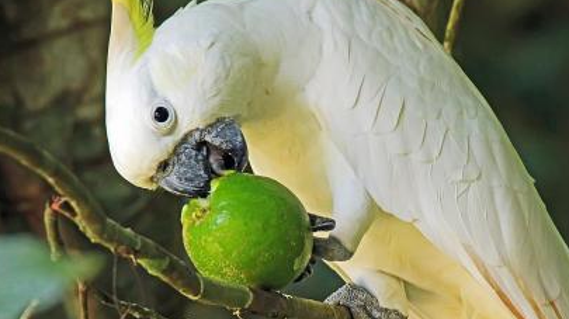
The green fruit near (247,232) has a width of 6.2 centimeters.
